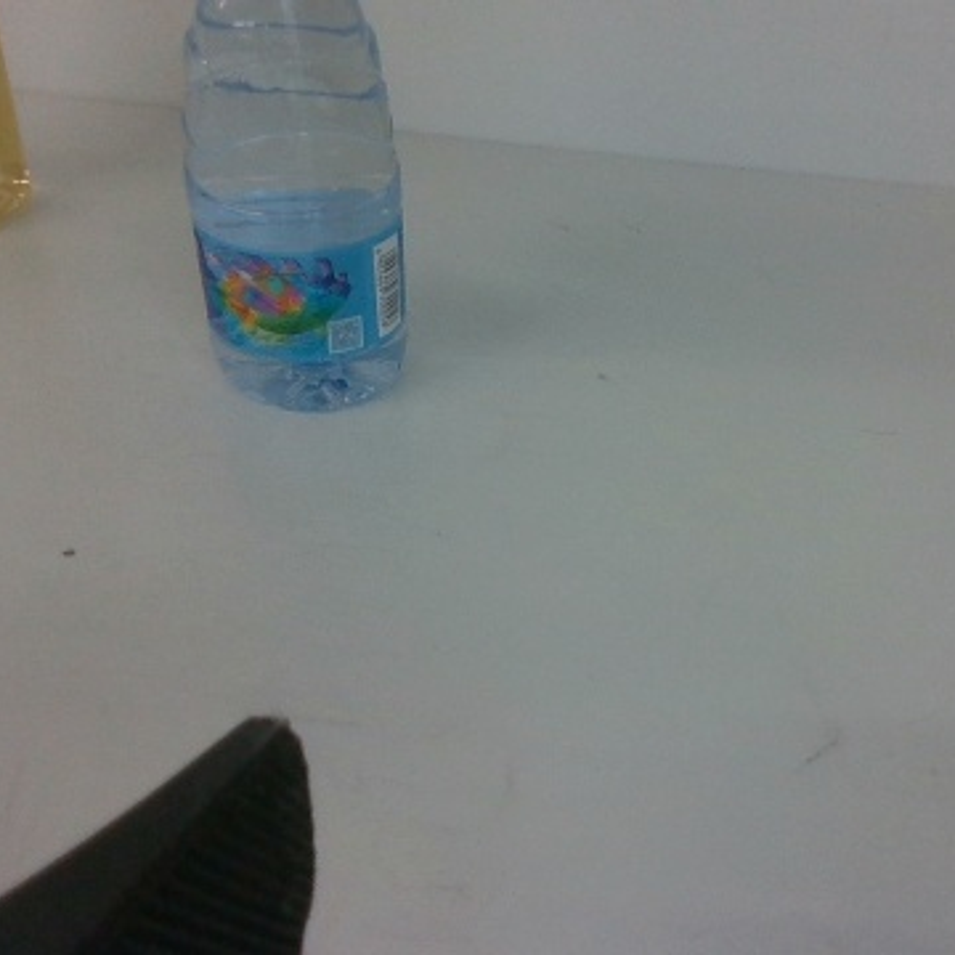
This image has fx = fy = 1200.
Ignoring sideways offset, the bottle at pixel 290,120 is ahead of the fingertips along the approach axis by 26.6 cm.
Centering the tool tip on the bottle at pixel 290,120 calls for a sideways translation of 10.0 cm left.
